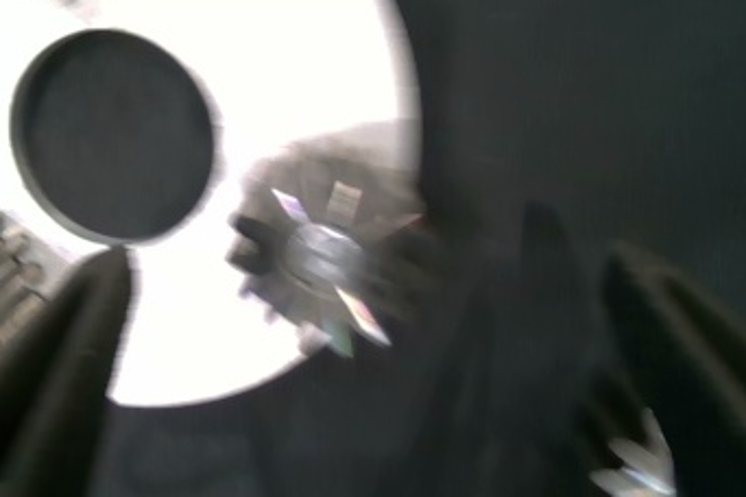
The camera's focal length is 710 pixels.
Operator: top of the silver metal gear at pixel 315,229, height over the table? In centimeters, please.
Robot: 3.0 centimetres
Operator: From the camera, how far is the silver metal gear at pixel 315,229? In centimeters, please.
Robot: 14.6 centimetres
